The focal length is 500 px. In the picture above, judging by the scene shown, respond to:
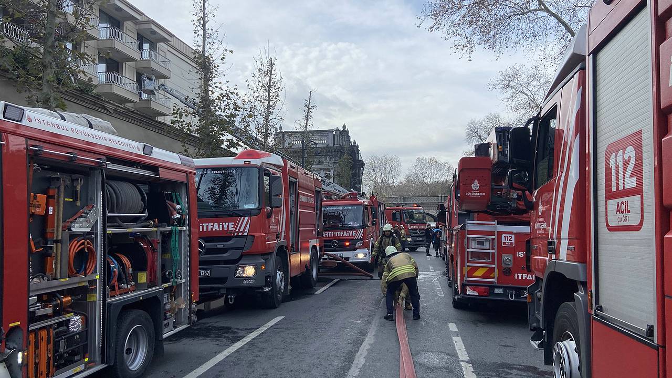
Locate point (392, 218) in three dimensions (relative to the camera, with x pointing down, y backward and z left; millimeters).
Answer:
(1338, -22906, -2616)

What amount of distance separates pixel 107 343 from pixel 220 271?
4313mm

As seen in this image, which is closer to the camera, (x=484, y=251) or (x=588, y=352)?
(x=588, y=352)

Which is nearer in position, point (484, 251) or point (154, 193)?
point (154, 193)

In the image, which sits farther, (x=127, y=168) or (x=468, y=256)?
(x=468, y=256)

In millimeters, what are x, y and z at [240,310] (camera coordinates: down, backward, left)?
(2448, -10047, 1919)

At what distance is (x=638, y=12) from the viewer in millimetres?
2936

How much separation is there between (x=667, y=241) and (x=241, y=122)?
662 inches

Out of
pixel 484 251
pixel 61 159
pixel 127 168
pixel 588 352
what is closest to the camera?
pixel 588 352

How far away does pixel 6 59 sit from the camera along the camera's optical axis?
8.30 m

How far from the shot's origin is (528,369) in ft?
19.5

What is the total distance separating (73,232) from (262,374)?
2.61m

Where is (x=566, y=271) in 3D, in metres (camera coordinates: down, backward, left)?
(0.66, -3.98, -1.84)

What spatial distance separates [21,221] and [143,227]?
201 centimetres

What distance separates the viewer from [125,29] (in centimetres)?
2961

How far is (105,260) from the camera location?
477 cm

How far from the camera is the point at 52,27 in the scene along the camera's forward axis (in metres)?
8.54

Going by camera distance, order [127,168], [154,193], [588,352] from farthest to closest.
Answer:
[154,193], [127,168], [588,352]

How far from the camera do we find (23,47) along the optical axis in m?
8.72

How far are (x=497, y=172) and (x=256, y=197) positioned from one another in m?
4.29

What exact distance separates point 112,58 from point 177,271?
2524 centimetres

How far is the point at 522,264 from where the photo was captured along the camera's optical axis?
8.41m

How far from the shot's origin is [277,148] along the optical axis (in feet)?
79.9
